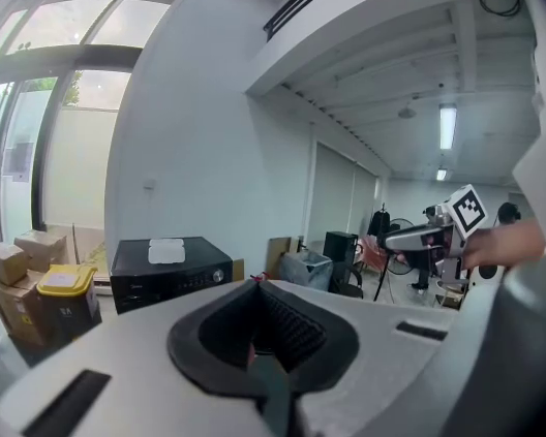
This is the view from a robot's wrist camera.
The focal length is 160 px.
### Is pixel (363, 99) nearer the camera than pixel (354, 110), or is it the reverse?
pixel (363, 99)

### Estimate the distance from the camera to pixel (292, 103).
5.8 ft

### What depth does the camera see pixel (214, 64) at?
3.8 ft

### Of pixel (341, 149) and pixel (153, 204), which has the smaller depth?
pixel (153, 204)

